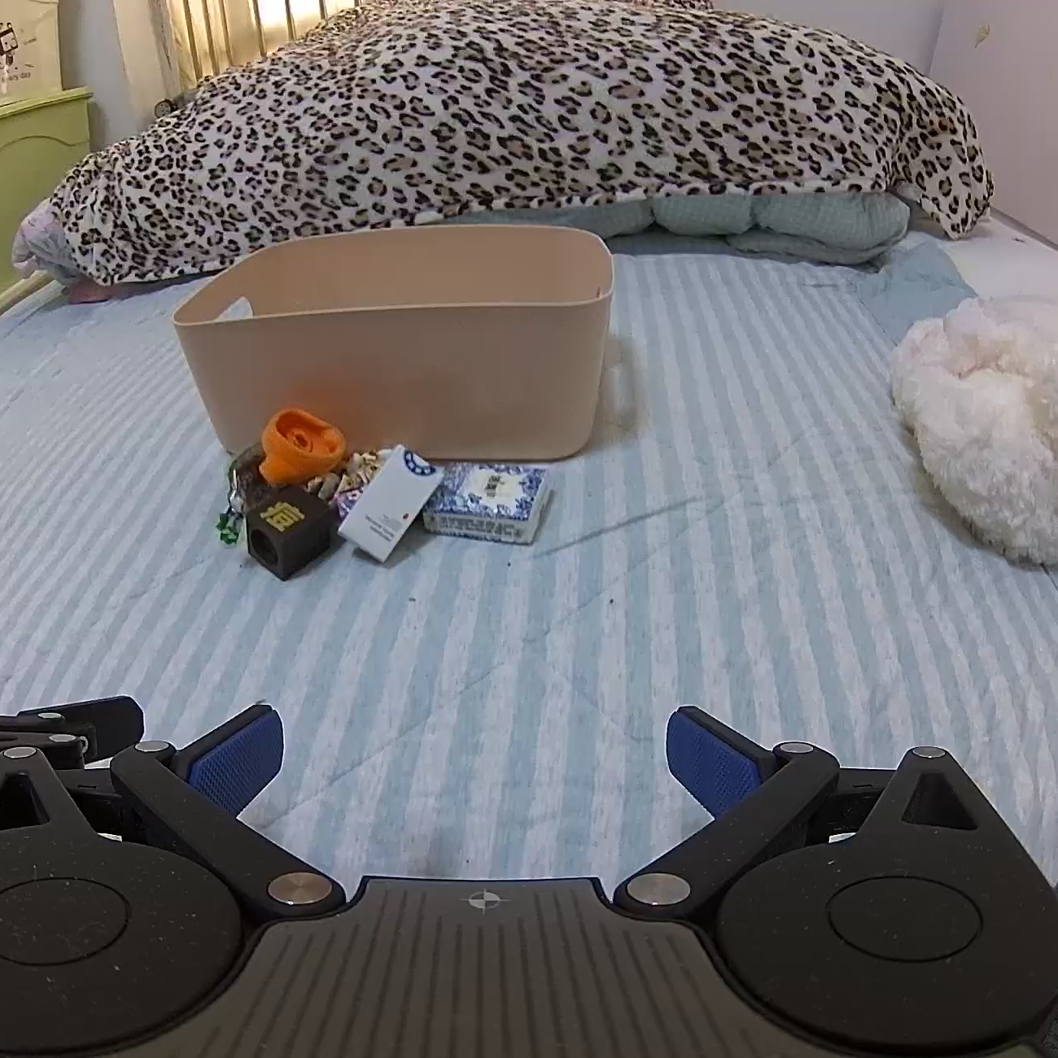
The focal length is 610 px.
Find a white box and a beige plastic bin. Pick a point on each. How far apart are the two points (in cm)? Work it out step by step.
White box: pixel (391, 503), depth ≈ 32.1 cm
Beige plastic bin: pixel (396, 342), depth ≈ 32.5 cm
Offset in the image plane ≈ 9.3 cm
Depth offset = 32.5 - 32.1 = 0.4 cm
Distance = √(offset in the image plane² + depth offset²) = √(9.3² + 0.4²) = 9.3 cm
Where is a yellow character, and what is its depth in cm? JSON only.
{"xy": [290, 534], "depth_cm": 31.3}
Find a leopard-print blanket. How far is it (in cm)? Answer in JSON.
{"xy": [528, 122], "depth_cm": 58.0}
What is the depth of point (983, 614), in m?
0.26
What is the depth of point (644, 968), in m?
0.05
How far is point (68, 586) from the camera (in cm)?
33.4
